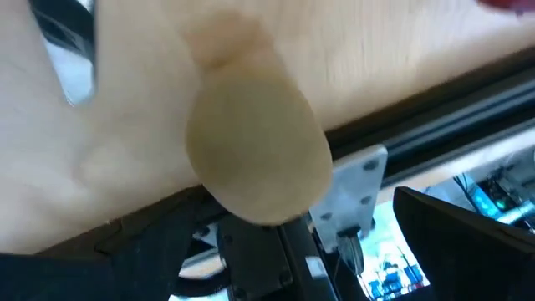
The estimated depth of the brownish-green oval fruit at <257, 147> from the camera is 8.4 centimetres.
Centering the tool tip on the brownish-green oval fruit at <257, 147> calls for a sideways translation of 1.4 centimetres left.
